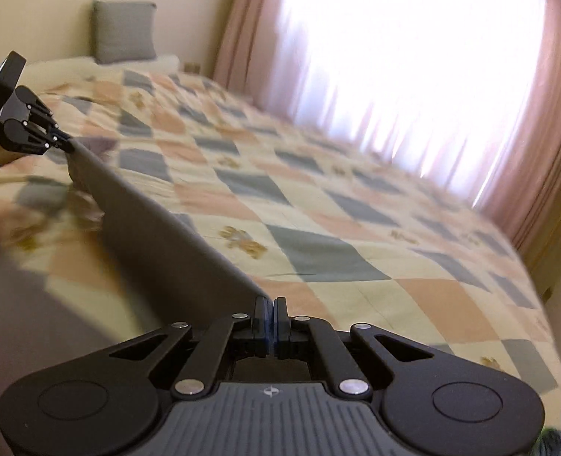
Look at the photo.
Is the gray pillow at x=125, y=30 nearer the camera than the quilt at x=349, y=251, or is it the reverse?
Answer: The quilt.
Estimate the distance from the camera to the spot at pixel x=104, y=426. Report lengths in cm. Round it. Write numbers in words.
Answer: Four centimetres.
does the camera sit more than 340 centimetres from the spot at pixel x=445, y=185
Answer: No.
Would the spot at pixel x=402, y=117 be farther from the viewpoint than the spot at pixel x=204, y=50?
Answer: No.
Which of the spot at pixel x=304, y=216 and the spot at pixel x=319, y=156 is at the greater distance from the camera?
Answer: The spot at pixel x=319, y=156.
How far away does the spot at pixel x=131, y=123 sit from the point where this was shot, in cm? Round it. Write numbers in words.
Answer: Eighty centimetres.
